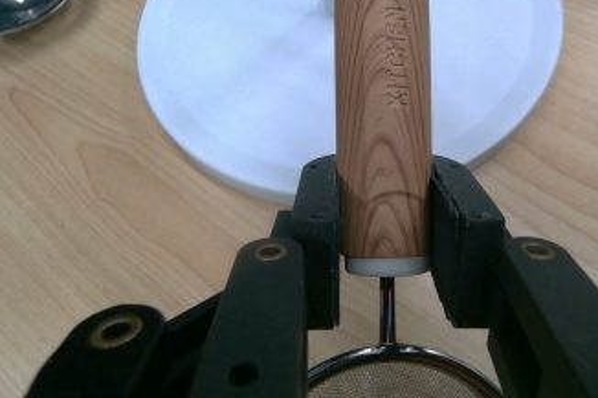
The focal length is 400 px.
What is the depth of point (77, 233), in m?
0.169
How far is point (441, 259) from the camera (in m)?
0.085
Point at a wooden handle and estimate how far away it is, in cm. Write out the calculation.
Location: (382, 8)
Edge pixels: (338, 108), (430, 108)
Apparent span = 430 - 338 = 92 px
Actual span ≈ 2.2 cm
Depth = focal length · actual span / apparent span = 400 · 2.2 / 92 = 9.6 cm
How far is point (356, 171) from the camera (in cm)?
9.2
